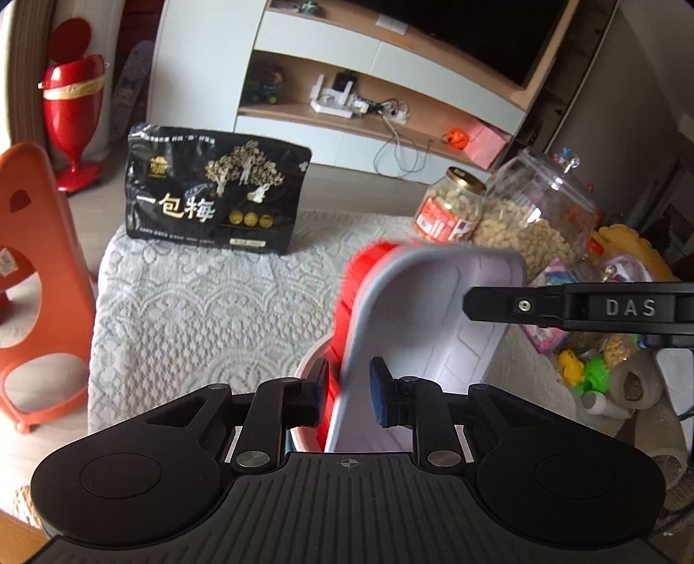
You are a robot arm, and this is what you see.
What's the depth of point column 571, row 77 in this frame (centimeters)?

about 161.7 cm

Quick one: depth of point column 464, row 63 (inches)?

about 60.5 in

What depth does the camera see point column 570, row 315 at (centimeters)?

about 10.9 cm

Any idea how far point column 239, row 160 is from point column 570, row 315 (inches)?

about 14.5 in

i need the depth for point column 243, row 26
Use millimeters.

about 1012 mm

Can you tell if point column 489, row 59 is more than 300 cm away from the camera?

nope

